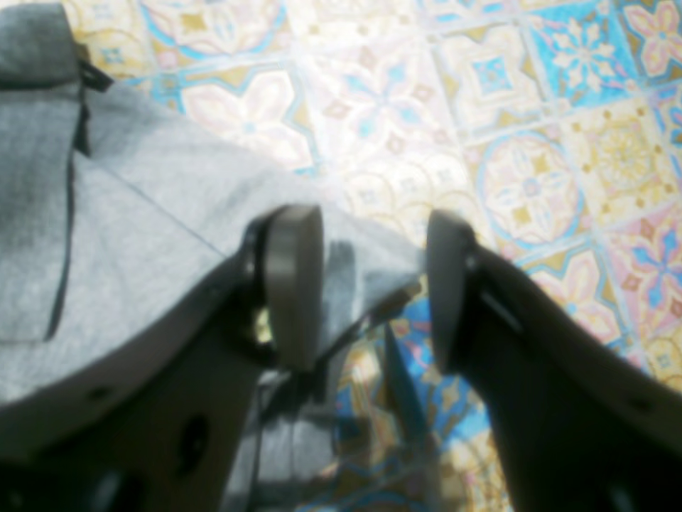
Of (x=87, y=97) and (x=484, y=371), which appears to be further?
(x=87, y=97)

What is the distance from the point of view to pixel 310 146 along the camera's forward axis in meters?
0.244

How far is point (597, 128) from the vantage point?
0.289 metres

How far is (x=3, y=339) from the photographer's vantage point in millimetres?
188

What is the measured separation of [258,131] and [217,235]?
71mm

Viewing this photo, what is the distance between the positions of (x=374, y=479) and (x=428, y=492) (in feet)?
0.111

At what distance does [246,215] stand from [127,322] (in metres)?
0.079

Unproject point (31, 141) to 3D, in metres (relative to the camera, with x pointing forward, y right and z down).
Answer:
(0.207, -0.156, -0.058)

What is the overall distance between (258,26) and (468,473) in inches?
12.02

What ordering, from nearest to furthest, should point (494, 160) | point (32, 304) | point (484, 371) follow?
point (484, 371) < point (32, 304) < point (494, 160)

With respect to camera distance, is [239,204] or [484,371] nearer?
[484,371]

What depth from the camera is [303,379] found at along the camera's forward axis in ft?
0.704

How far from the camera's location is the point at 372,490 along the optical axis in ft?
0.713

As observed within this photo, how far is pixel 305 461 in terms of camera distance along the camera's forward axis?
8.37 inches

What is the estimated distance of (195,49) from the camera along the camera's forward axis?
0.789 feet

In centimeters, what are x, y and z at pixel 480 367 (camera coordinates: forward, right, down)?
(8.8, 3.2, 2.6)

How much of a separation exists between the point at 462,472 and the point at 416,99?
240mm

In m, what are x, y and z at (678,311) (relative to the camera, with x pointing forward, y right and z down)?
(0.275, 0.256, 0.042)

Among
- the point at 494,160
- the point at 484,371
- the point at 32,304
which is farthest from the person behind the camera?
the point at 494,160

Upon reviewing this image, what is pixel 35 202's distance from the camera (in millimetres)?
201

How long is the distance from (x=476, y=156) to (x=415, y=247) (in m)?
0.088

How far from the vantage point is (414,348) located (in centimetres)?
23.4
